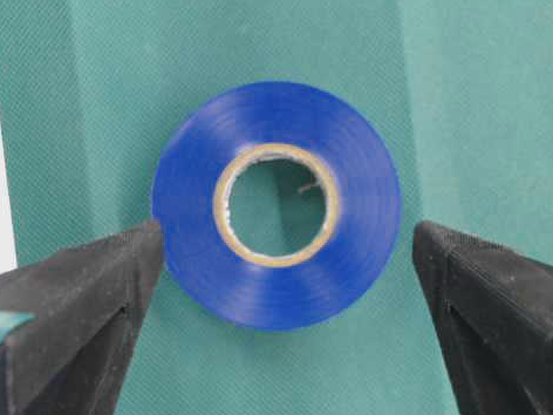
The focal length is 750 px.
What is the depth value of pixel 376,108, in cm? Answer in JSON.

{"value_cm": 24.3}

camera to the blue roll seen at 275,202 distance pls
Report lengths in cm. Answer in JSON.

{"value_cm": 24.1}

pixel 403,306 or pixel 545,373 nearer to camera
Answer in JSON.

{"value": "pixel 545,373"}

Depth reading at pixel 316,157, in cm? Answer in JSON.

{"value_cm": 22.4}

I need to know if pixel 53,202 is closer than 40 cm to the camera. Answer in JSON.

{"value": true}

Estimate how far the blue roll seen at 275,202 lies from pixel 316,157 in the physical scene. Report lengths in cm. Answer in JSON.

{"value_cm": 2.5}

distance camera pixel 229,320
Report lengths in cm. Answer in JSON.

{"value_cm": 22.1}

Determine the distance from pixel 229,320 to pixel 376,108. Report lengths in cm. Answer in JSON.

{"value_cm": 8.3}

